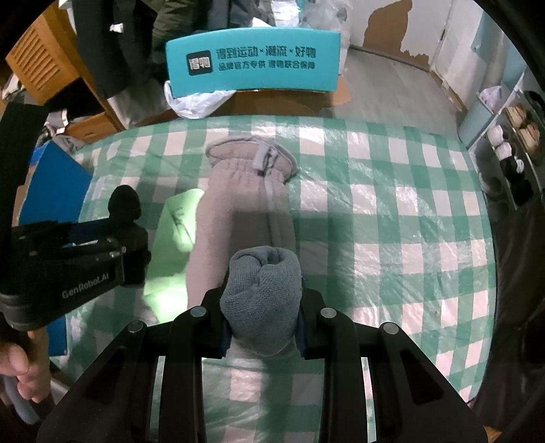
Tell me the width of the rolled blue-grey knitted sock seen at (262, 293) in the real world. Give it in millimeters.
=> I'd say 34 mm.
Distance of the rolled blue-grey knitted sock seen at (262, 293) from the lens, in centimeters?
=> About 8.0 cm from the camera.
